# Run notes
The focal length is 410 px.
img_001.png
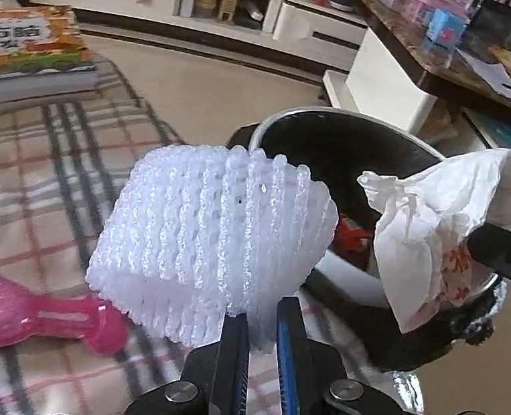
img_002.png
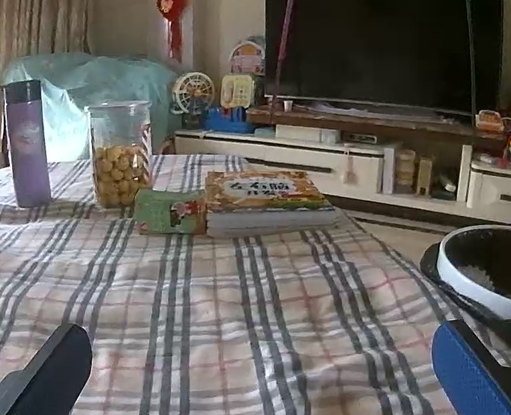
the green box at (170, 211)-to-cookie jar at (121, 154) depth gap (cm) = 8.2
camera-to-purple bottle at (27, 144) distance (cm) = 56.0
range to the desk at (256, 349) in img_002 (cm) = 29.0
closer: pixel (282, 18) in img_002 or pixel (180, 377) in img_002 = pixel (180, 377) in img_002
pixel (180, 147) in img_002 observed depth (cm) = 223.7
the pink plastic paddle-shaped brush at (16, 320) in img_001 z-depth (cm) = 15.7
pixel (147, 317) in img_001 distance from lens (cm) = 12.1
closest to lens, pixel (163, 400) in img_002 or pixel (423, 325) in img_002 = pixel (163, 400) in img_002
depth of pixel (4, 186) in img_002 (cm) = 68.9
